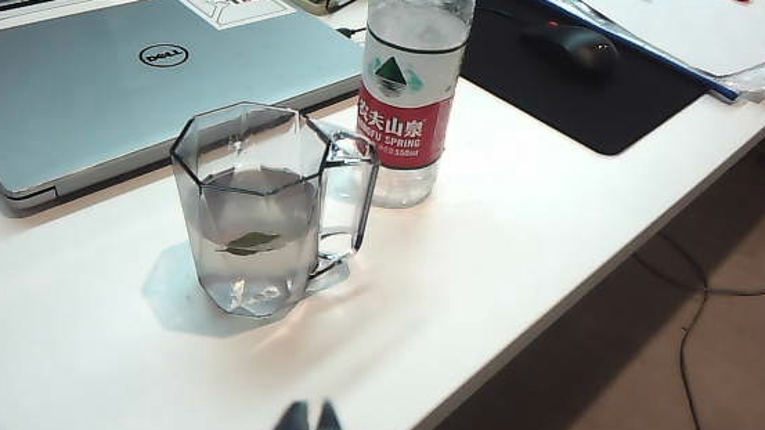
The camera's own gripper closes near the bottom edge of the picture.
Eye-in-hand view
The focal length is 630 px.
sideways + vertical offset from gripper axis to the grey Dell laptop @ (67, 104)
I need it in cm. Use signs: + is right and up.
(-22, -10)

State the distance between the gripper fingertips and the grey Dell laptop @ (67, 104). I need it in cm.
44

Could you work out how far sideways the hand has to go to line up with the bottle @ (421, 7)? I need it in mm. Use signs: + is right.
+34

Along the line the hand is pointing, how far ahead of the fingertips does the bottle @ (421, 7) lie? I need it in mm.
298

